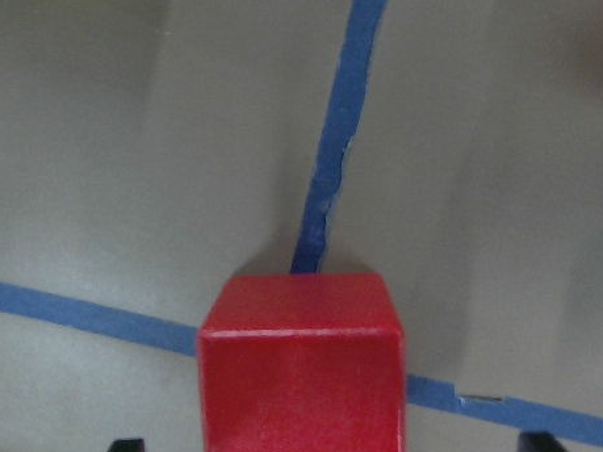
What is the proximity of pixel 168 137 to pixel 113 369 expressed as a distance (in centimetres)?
7.9

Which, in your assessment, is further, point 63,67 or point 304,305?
point 63,67

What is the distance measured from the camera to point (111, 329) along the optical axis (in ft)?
0.644

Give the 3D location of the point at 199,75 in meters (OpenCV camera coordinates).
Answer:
(-0.030, -0.045, 0.179)

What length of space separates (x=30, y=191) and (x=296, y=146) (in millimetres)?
84

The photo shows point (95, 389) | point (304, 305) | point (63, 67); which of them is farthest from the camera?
point (95, 389)

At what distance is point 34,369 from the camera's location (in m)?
0.200

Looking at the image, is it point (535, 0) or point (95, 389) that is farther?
point (95, 389)

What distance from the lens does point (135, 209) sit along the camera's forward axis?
0.617ft

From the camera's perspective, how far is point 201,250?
190mm

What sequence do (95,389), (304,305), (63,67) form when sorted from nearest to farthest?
(304,305), (63,67), (95,389)

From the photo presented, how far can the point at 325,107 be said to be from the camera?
0.589ft

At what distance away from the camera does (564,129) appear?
178 mm

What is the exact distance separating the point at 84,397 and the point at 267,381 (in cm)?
8.9

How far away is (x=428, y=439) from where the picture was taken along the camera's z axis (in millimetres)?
199

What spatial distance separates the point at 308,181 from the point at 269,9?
0.168 ft

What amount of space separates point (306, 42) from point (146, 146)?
5.7 centimetres

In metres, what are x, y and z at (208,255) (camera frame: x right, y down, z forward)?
(-0.029, 0.009, 0.190)

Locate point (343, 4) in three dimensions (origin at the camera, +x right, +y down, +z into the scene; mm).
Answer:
(12, -63, 174)

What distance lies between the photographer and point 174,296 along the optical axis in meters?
0.193

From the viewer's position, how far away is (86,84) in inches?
7.13

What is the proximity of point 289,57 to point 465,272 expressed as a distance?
84 mm
